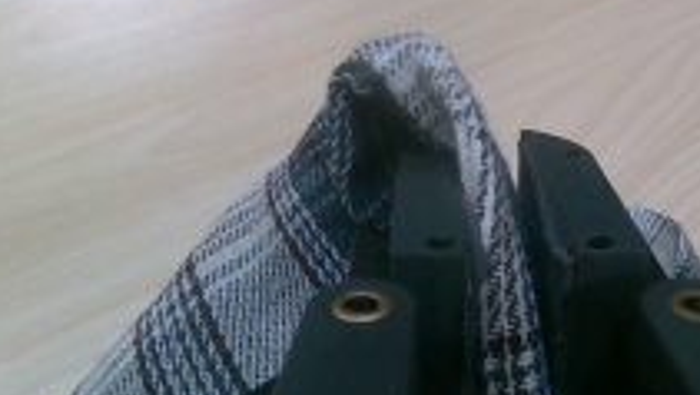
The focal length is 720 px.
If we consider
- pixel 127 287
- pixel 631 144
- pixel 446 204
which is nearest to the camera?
pixel 446 204

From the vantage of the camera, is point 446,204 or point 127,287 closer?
point 446,204

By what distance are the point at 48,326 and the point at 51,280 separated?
0.052 feet

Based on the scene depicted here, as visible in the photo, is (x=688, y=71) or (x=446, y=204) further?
(x=688, y=71)

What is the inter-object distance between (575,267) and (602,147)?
26.3 cm

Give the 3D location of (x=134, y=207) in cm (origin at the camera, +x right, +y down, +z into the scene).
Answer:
(-7.5, 0.3, 26.2)

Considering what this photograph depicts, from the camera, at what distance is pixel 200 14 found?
12.41 inches

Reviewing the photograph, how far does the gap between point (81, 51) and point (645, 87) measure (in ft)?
0.853

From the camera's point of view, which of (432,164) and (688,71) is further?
(688,71)

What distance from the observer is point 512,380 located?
8.0 centimetres

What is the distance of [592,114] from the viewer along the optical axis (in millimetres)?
330

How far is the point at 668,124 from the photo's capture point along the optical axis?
1.103 feet

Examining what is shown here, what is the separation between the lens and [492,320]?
0.271 ft

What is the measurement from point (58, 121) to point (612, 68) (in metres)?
0.253

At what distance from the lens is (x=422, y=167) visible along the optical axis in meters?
0.098

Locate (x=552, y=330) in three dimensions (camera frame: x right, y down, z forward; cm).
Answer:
(2.3, 1.5, 8.1)

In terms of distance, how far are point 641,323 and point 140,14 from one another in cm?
28.0

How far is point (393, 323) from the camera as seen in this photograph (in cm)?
7.1

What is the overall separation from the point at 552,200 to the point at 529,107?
0.248 metres

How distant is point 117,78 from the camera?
29.0cm

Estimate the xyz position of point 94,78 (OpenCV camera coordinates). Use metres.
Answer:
(-0.098, -0.047, 0.288)

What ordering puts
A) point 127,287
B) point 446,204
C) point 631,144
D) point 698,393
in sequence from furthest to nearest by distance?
point 631,144 → point 127,287 → point 446,204 → point 698,393

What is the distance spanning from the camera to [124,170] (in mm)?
270
